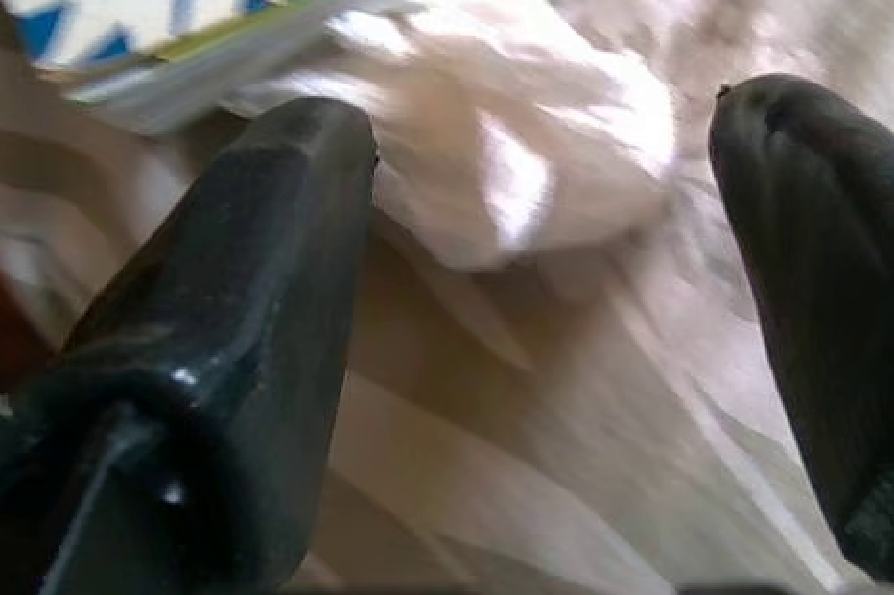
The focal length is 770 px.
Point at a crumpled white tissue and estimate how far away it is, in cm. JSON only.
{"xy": [480, 162], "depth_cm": 10.1}
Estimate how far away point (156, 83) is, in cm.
9.3
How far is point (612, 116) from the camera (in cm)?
10.5
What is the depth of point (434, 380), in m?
0.107
